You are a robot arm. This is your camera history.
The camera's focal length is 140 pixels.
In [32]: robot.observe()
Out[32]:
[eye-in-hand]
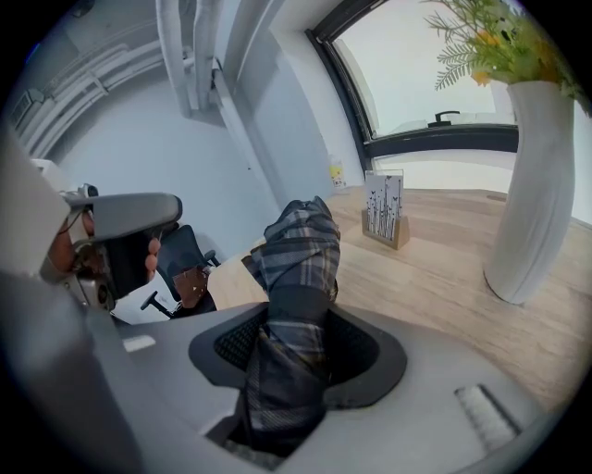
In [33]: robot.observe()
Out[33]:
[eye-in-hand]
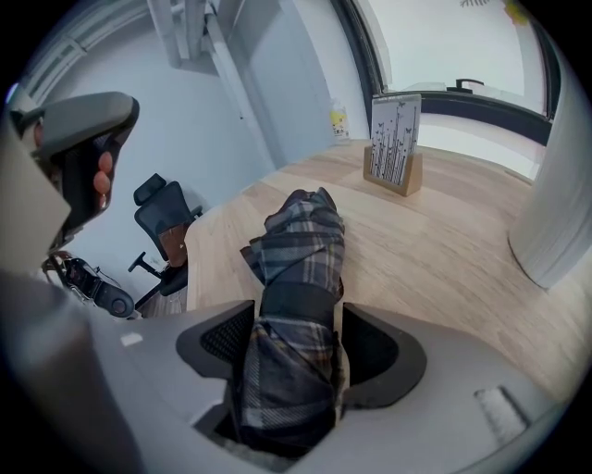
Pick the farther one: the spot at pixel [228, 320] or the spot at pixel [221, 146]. The spot at pixel [221, 146] lies farther out.
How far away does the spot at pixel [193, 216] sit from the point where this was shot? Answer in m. The spot at pixel [193, 216] sits about 0.772 m away.
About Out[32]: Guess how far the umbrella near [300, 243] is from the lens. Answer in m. Its depth is about 0.102 m.
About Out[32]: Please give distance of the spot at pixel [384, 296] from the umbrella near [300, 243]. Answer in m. They're about 0.165 m apart.
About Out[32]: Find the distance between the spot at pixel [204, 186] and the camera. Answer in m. About 1.269 m.
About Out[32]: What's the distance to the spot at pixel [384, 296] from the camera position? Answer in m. The spot at pixel [384, 296] sits about 0.173 m away.
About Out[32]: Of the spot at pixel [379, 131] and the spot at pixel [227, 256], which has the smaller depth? Should be the spot at pixel [379, 131].
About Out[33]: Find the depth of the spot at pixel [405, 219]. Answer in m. It's roughly 0.147 m from the lens.
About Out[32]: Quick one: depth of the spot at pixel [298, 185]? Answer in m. Roughly 1.061 m from the viewpoint.
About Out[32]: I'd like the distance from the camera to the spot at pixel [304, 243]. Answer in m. Somewhere near 0.102 m.
